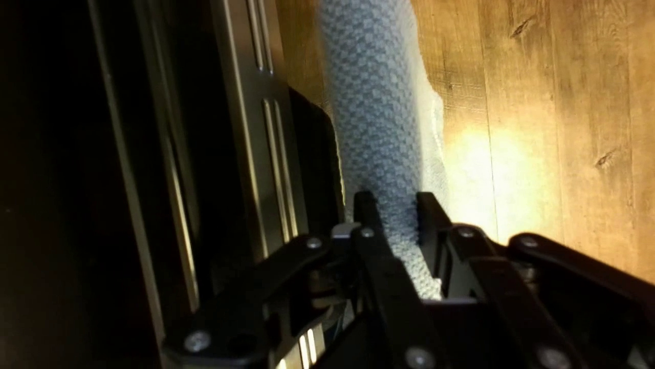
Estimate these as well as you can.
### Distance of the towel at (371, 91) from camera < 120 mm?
No

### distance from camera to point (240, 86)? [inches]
Approx. 6.4 in

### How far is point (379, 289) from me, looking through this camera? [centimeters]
Approx. 9.1 cm

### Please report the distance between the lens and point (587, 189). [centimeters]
Approx. 94.3 cm

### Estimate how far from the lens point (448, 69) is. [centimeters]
Approx. 96.9 cm

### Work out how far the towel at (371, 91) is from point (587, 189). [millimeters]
Approx. 1002 mm

